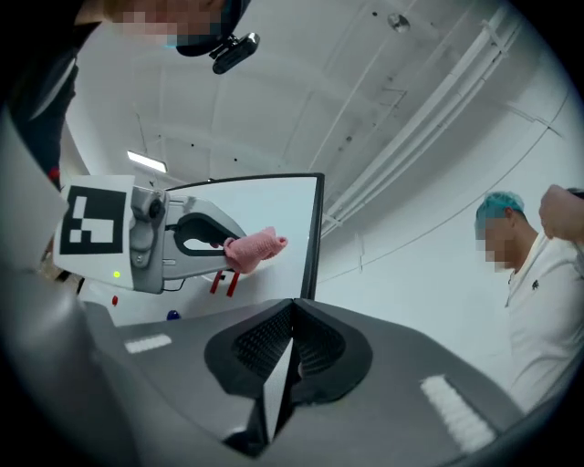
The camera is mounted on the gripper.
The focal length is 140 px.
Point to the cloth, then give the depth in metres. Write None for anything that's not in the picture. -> (255, 246), 0.15 m
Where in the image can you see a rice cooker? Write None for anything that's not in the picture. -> None
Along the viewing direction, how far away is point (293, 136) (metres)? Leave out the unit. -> 1.94
